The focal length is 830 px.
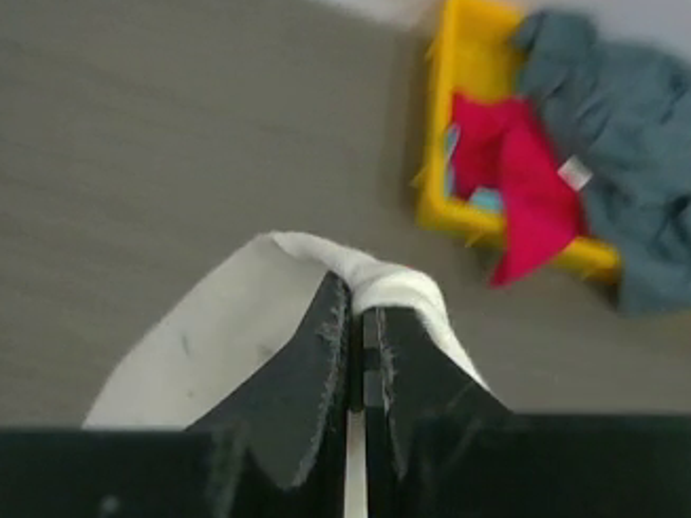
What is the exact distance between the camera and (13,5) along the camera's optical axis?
2.259 feet

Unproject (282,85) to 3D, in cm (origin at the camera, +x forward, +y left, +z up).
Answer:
(75.8, 5.8, 16.0)

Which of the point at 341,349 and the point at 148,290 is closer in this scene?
the point at 341,349

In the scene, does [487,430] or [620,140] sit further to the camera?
[620,140]

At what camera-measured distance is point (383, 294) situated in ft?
0.424

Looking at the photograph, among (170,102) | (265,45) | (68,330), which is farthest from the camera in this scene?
(265,45)

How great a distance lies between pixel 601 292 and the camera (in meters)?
0.805

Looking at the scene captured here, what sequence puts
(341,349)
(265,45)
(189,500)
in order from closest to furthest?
1. (189,500)
2. (341,349)
3. (265,45)

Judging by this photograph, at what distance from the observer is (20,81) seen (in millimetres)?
667

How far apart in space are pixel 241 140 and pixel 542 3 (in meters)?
0.334

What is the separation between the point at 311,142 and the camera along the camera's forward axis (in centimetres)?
74.6

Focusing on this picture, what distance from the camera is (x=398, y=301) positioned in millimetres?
128

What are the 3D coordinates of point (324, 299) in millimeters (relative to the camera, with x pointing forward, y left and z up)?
(128, 3, -6)

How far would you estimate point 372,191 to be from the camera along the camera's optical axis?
75.2 centimetres

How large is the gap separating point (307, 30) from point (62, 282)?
33.8cm

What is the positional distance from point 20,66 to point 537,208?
45.6cm

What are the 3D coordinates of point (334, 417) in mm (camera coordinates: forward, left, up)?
(83, 1, -15)

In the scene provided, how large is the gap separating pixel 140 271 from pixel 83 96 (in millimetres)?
159

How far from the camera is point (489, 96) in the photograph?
826 millimetres

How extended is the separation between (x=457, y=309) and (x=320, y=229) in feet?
0.463

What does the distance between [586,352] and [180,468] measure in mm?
779

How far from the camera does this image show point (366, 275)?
138 millimetres

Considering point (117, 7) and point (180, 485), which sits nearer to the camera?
point (180, 485)
